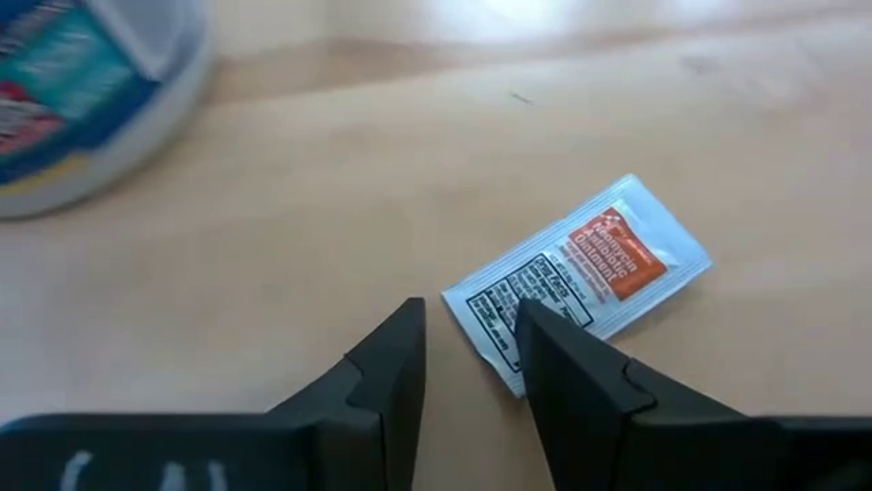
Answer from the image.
Measure the sideways offset of the white packet located at [613, 258] from the jaws. Tell me briefly.
Approximately 3.1 cm to the right.
In the wrist-mounted camera's frame, is an up or a down shift needed to point at the white packet located at [613, 258]? Tell me briefly.
Nudge it up.
